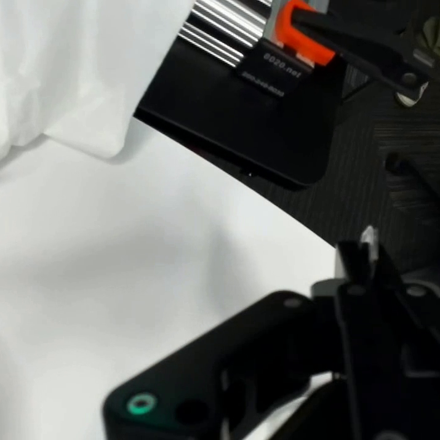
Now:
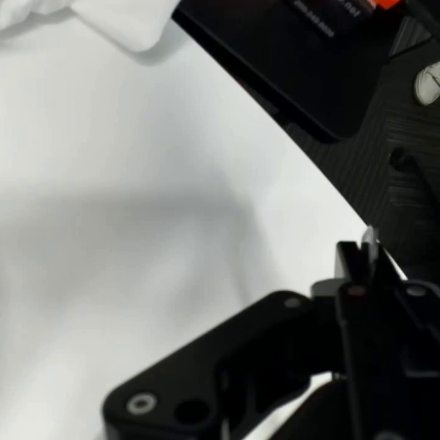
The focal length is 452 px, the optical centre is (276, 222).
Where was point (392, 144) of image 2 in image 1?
[384, 151]
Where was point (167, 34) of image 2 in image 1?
[131, 134]
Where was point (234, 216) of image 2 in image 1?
[222, 278]
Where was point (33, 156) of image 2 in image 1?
[33, 268]
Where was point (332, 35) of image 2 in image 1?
[283, 94]
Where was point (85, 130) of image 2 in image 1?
[74, 233]
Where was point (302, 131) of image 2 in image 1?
[273, 184]
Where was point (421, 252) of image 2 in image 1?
[435, 250]
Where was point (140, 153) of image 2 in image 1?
[126, 242]
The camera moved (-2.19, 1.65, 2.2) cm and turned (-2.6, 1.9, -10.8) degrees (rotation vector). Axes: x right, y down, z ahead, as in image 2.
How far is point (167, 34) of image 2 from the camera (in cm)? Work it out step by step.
Match in image 1: (131, 134)
Lens distortion: small
Without the rotation = (131, 134) rotated by (2.6, -1.9, 10.8) degrees = (134, 84)
Shift in y = 84 - 34 = 50 px
Pixels from centre = 84 - 222 = -138 px
Depth = (focal length * move down - pixels from centre * move ahead) / shift = (452 * 1.65 - (-138) * 2.2) / 50 = (745.8 - (-303.6)) / 50 = 1049.4 / 50 = 21.0 cm
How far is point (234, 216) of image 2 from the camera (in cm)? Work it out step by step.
Match in image 1: (222, 278)
Lens distortion: small
Without the rotation = (222, 278) rotated by (2.6, -1.9, 10.8) degrees = (199, 245)
Shift in x = 199 - 234 = -35 px
Pixels from centre = 199 - 276 = -77 px
Depth = (focal length * move right - pixels from centre * move ahead) / shift = (452 * (-2.19) - (-77) * 2.2) / (-35) = (-989.88 - (-169.4)) / (-35) = -820.48 / (-35) = 23.4 cm
